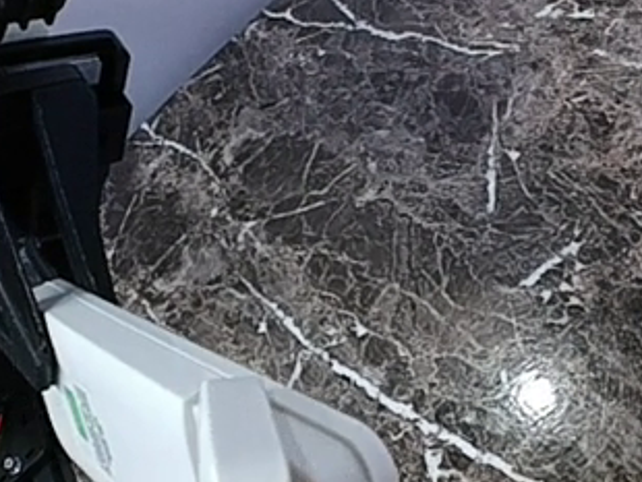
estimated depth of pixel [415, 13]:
53.9 cm
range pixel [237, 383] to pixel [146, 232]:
48.4 cm
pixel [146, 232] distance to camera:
56.5 cm
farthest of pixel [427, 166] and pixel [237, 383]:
Pixel [427, 166]
